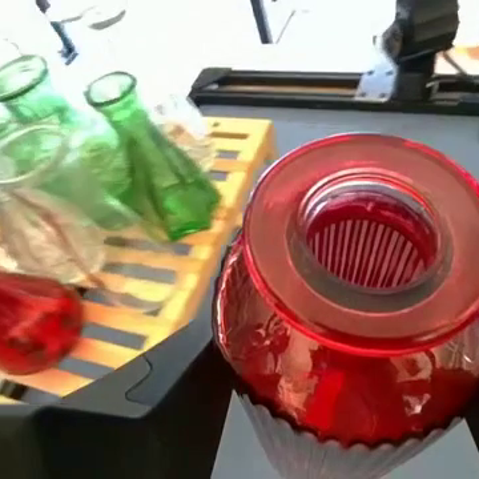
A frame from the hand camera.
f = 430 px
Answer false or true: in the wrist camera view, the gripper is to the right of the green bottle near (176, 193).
true
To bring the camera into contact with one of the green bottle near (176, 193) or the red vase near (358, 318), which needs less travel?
the red vase
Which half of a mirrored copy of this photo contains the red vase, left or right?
left
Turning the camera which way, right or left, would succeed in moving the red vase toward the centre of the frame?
right
